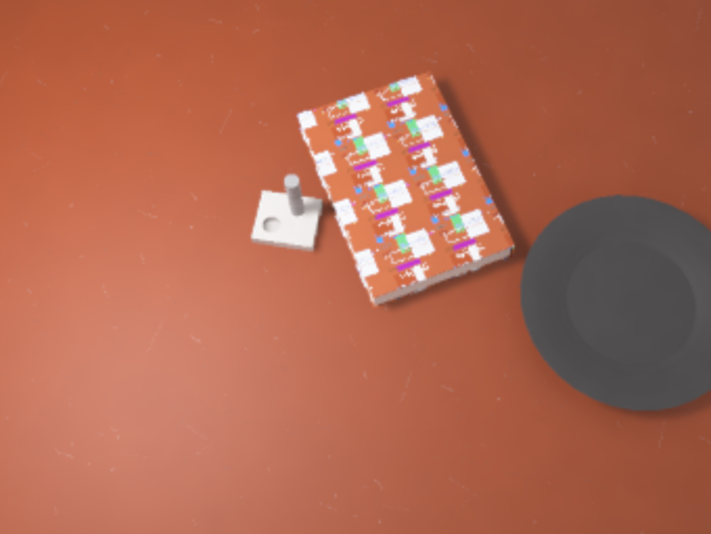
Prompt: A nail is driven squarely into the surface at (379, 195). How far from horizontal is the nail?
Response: 90 deg

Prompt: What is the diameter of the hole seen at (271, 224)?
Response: 2 centimetres

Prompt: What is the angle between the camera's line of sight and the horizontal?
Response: 67 deg

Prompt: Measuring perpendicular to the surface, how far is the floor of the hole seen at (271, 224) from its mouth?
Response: 1 centimetre

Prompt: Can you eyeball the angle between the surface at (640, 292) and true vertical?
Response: 90 deg

